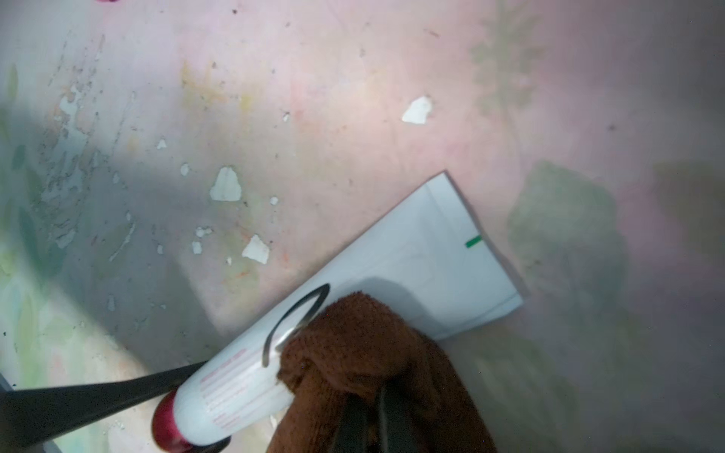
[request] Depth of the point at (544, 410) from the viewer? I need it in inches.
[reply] 3.4 in.
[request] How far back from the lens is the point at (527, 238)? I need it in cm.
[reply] 8.6 cm.
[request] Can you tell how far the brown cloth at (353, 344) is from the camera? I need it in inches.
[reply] 3.1 in.
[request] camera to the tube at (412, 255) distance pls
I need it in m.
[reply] 0.091 m.
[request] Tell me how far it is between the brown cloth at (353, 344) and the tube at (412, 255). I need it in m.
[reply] 0.034 m.
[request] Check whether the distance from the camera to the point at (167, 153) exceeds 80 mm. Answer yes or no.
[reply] Yes.
